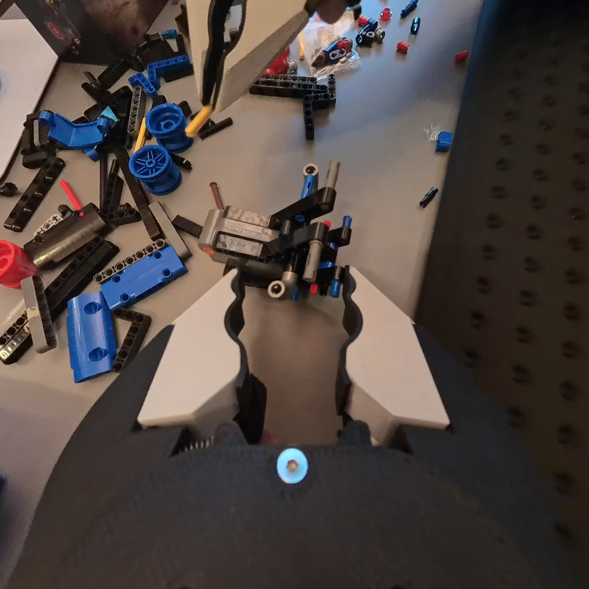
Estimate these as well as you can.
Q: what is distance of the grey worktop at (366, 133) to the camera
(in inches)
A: approx. 7.9 inches
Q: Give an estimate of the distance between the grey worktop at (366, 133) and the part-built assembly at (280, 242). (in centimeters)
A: approx. 14.2 centimeters
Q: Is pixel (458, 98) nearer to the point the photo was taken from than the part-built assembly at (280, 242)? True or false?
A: false
